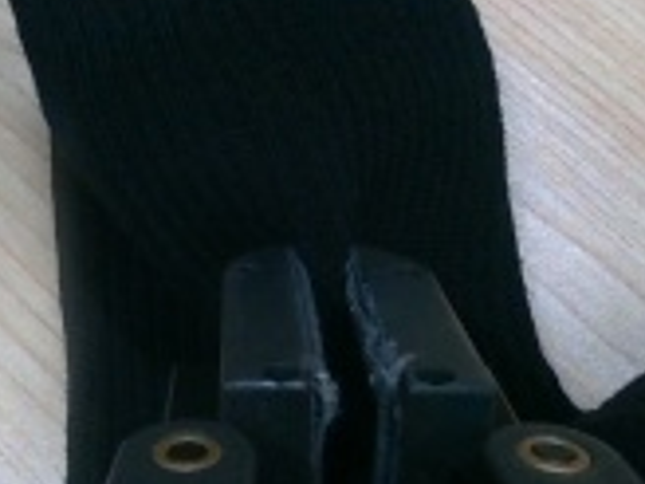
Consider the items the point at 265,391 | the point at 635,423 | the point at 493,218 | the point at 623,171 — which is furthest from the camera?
the point at 623,171

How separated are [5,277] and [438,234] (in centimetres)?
7.1

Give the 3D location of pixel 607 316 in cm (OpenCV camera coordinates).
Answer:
(4.5, 1.2, 14.1)

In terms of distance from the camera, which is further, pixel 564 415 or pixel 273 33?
pixel 273 33

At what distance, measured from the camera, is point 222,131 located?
4.96 inches

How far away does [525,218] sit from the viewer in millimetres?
143

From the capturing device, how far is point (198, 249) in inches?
4.64

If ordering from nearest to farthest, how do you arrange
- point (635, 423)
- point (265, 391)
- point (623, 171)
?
point (265, 391) < point (635, 423) < point (623, 171)

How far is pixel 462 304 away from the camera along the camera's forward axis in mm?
121

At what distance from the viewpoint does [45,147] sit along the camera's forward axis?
0.485ft

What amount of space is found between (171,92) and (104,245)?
26 mm

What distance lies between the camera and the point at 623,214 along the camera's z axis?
0.15 m

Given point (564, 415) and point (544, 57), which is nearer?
point (564, 415)

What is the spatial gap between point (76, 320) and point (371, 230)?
45mm

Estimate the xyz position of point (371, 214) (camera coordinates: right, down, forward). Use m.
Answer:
(0.007, -0.004, 0.126)

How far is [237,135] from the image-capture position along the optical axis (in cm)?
12.6

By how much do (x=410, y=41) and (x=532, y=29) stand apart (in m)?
0.04

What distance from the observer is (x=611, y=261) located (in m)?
0.14

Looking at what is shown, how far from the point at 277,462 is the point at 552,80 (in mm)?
102

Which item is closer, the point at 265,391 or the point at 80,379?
the point at 265,391

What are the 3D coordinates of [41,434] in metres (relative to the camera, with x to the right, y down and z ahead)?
(-0.044, 0.030, 0.129)

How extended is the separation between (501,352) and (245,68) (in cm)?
5.6

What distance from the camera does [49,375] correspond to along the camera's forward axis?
13.1 centimetres
